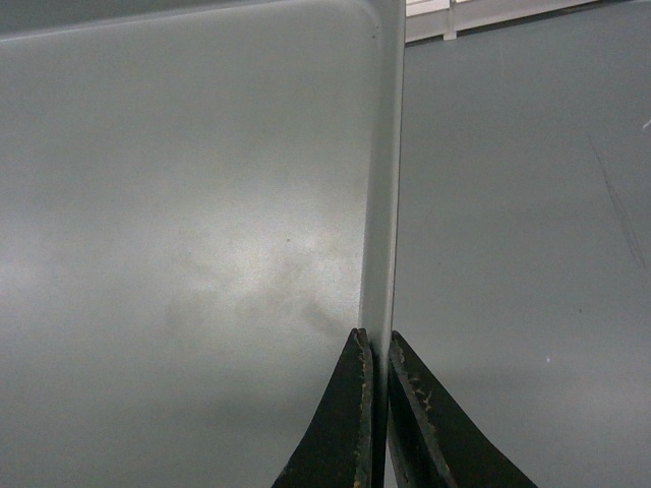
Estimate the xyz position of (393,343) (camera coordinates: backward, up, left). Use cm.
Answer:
(-9.0, -2.0, -1.3)

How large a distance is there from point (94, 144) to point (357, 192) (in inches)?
3.82

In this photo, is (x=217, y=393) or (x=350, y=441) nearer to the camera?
(x=350, y=441)

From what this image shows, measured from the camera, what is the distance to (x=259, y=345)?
0.352 feet

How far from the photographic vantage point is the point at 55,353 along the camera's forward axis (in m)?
0.119

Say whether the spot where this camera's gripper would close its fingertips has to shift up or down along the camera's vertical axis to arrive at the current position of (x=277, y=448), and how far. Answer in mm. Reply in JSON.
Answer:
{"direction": "down", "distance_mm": 31}

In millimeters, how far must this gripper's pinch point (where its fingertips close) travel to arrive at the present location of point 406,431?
29

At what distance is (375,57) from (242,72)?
47 mm

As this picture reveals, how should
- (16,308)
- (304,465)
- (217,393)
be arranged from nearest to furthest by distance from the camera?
(304,465)
(217,393)
(16,308)

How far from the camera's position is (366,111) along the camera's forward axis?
129 millimetres

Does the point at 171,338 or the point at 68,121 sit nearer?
the point at 171,338

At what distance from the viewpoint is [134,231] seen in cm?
12.7

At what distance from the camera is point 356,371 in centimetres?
8.0

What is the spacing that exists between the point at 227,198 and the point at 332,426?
79 mm

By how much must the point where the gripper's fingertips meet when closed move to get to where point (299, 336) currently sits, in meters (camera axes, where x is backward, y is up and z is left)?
(-0.007, 0.001, 0.018)

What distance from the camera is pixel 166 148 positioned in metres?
0.137

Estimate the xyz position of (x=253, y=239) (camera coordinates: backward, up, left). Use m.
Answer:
(-0.117, 0.004, 0.023)

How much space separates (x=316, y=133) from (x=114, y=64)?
8.7cm

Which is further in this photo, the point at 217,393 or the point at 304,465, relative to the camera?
the point at 217,393

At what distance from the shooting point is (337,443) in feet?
0.210

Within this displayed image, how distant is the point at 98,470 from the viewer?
0.115 meters

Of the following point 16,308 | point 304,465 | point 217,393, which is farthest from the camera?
point 16,308

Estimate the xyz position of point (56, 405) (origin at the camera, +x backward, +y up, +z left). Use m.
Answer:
(-0.117, -0.044, 0.079)

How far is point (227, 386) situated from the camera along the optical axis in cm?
10.7

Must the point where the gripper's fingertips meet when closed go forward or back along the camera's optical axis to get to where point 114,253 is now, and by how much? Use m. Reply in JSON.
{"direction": "forward", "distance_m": 0.025}

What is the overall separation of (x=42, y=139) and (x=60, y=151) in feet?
0.039

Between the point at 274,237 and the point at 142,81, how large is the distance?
0.085m
